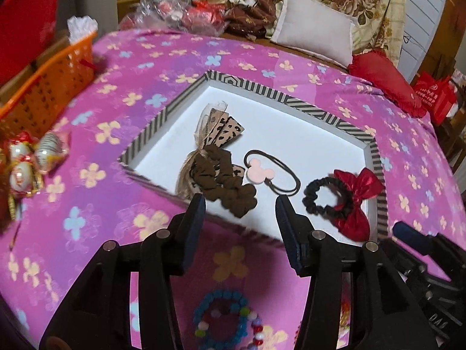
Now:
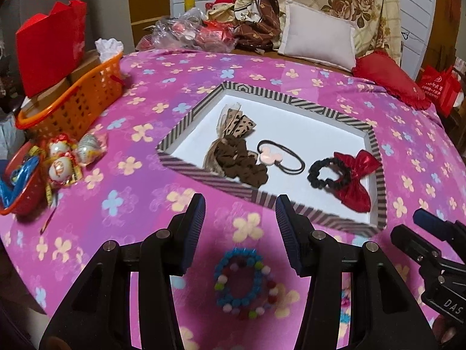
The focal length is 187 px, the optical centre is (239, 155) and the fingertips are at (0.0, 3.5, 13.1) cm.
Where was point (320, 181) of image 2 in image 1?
[318, 207]
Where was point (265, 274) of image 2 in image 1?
[251, 319]
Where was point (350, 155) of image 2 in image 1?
[351, 173]
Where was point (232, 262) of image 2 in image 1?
[213, 307]
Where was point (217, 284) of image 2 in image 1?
[197, 330]
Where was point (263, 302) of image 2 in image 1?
[248, 343]
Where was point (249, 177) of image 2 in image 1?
[233, 204]
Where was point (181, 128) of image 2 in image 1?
[151, 132]
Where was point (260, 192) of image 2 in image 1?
[246, 221]
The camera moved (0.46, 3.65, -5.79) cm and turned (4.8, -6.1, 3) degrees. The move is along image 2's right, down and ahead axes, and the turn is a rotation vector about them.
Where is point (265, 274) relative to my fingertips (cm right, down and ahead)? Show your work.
Same point in image 1: (251, 319)
Lens distortion: too large to triangulate
Depth by eye ~ 16.7 cm
Right of the camera ~ 2.8 cm
Down from the camera ~ 12.5 cm
Offset = (right, down, depth) - fingertips = (2.8, 12.5, 16.7) - (0.0, 3.5, 13.1) = (2.8, 9.0, 3.6) cm
Between the fingers? no
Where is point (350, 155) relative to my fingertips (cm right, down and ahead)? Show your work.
Same point in image 1: (351, 173)
Lens distortion: noticeable, but triangulation still works here
Without the rotation = (351, 173) rotated by (-4.8, 6.1, -3) degrees = (383, 184)
Disparity in x = 383 - 350 = 33 px
Pixels from centre = 383 - 239 = 144 px
Depth = (focal length * move right - pixels from centre * move ahead) / disparity = (187 * 0.46 - 144 * (-5.79)) / 33 = (86.02 - (-833.76)) / 33 = 919.78 / 33 = 27.9 cm
Right of the camera ~ 19.0 cm
Down from the camera ~ 0.0 cm
Offset = (right, down, depth) - fingertips = (19.0, 0.0, 27.9) - (0.0, 3.5, 13.1) = (19.0, -3.5, 14.8) cm
Between the fingers? no
